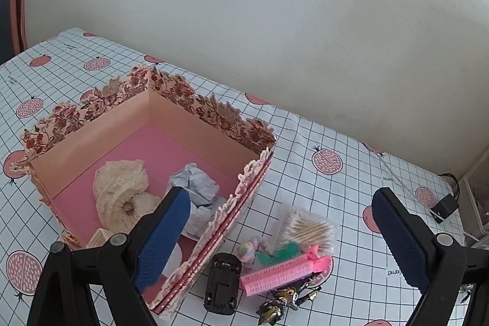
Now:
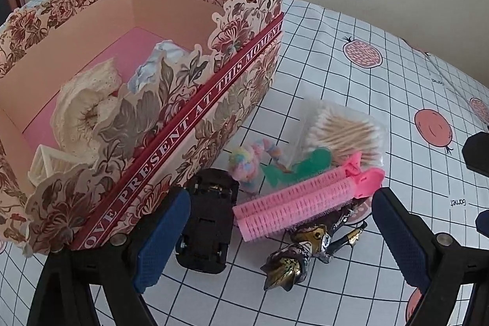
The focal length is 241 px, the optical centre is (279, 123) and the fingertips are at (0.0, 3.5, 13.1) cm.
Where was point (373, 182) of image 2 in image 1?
[325, 264]
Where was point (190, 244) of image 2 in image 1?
[213, 298]
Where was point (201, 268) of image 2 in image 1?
[221, 312]
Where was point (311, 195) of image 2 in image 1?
[286, 270]
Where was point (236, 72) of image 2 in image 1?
[244, 199]
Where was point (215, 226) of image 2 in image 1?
[229, 288]
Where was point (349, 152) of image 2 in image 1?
[311, 244]
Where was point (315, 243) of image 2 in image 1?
[288, 298]
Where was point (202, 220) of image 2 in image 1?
[220, 284]
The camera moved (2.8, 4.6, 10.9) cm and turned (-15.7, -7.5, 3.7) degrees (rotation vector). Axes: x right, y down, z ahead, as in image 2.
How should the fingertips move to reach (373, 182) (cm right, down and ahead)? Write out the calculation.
In image 1: (325, 264)
Lens distortion: too large to triangulate
Estimated depth ≈ 15.9 cm
Right of the camera ≈ 6.7 cm
Down from the camera ≈ 4.2 cm
From the fingertips = (right, down, depth) - fingertips = (6.7, 4.2, 15.9) - (0.0, 3.5, 13.1) = (6.7, 0.7, 2.8) cm
Is that point where the fingertips would close? no
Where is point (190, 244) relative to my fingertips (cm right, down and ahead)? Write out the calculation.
In image 1: (213, 298)
Lens distortion: large, but it mostly cancels out here
With the camera's turn undone = (213, 298) rotated by (15.7, 7.5, -3.7) degrees = (260, 212)
Shift in x = 260 - 190 = 70 px
Pixels from centre = 260 - 279 = -19 px
Depth = (focal length × move right - pixels from centre × move ahead) / shift = (241 × 2.8 - (-19) × 10.9) / 70 = (674.8 - (-207.1)) / 70 = 881.9 / 70 = 12.6 cm
Right of the camera ≈ -5.4 cm
Down from the camera ≈ 7.4 cm
From the fingertips = (right, down, depth) - fingertips = (-5.4, 7.4, 12.6) - (0.0, 3.5, 13.1) = (-5.4, 3.9, -0.5) cm
Is that point where the fingertips would close? no
